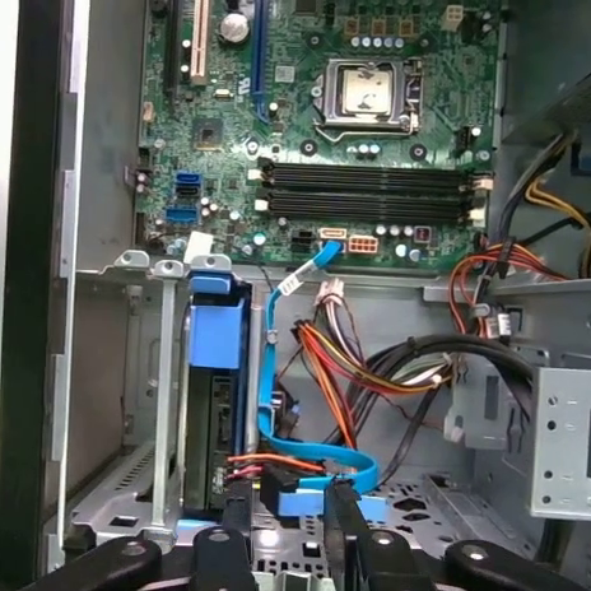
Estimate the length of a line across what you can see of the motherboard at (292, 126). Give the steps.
Real size: about 24.5 cm
Edge pixels: (141, 117), (493, 139)
Size in pixels = sqrt((493 - 141)^2 + (139 - 117)^2) = 353 px
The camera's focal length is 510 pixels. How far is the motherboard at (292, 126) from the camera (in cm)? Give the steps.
Depth = focal length * real size / size in pixels = 510 * 24.5 / 353 = 35.4 cm
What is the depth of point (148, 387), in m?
0.376
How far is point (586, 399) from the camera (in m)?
0.201
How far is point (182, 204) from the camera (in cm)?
35.8
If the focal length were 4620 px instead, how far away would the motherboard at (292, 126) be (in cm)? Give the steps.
Depth = focal length * real size / size in pixels = 4620 * 24.5 / 353 = 320.7 cm
